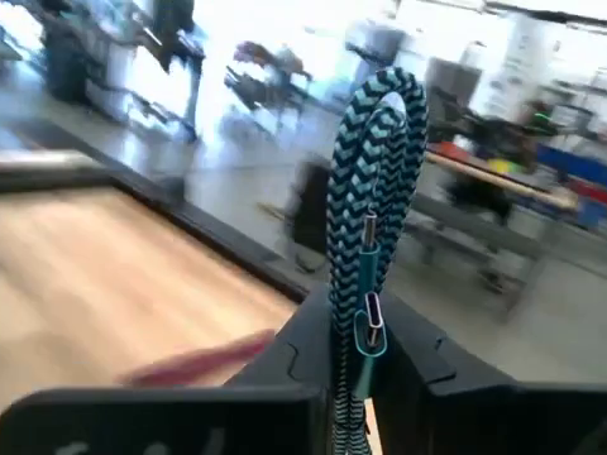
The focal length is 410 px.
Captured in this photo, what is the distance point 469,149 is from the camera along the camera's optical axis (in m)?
2.938

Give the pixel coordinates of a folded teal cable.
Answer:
[372, 201]

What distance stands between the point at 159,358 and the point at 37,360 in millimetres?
101

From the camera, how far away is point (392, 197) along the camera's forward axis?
86 millimetres

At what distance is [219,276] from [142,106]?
4.280 metres

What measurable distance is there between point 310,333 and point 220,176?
3480 mm

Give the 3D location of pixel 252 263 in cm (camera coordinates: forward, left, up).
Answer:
(59.1, 7.3, -5.2)

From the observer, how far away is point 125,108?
4335mm

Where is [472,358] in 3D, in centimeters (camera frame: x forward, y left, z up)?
(6.8, -2.8, -2.2)

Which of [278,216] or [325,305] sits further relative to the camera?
[278,216]

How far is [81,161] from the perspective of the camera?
76.2 centimetres

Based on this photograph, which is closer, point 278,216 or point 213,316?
point 213,316

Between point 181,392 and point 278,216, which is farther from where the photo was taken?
point 278,216

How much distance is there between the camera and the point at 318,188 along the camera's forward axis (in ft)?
7.923

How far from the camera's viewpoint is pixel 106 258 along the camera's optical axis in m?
0.527

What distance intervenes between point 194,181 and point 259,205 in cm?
54.8

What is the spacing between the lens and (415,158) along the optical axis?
0.085 metres

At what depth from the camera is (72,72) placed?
13.917 ft
